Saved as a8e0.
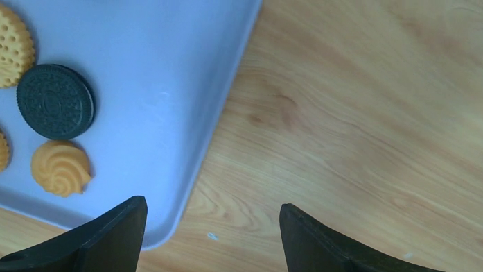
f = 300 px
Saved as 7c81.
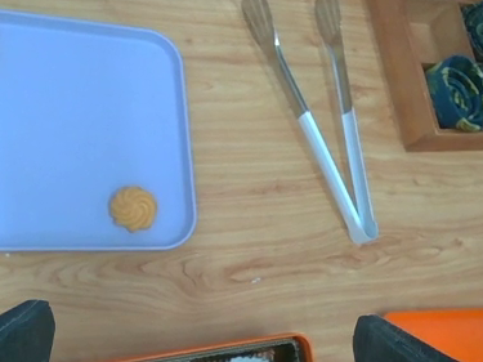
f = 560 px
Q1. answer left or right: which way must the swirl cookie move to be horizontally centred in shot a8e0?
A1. right

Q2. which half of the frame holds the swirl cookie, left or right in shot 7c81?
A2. left

